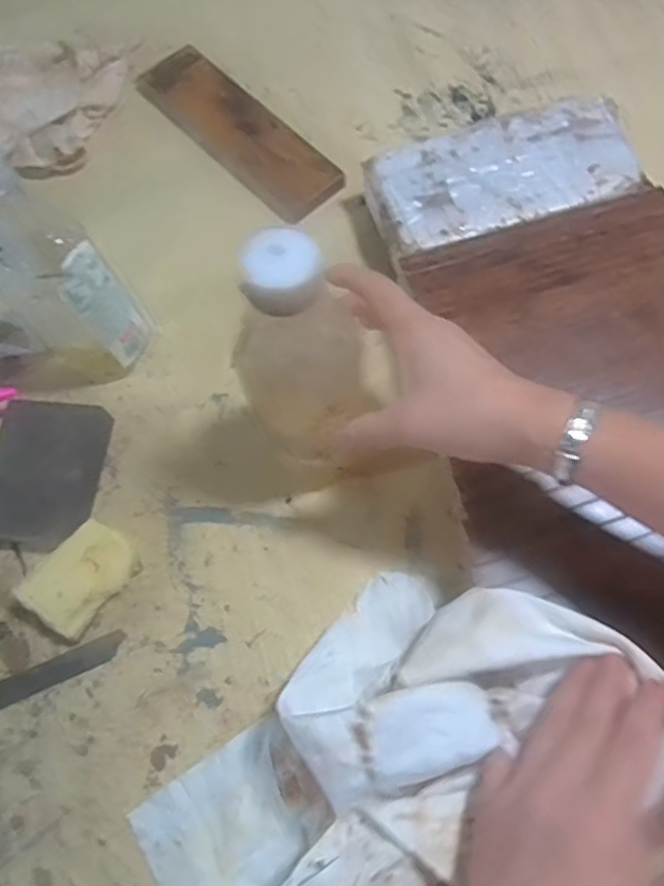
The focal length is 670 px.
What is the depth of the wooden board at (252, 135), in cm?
59.6
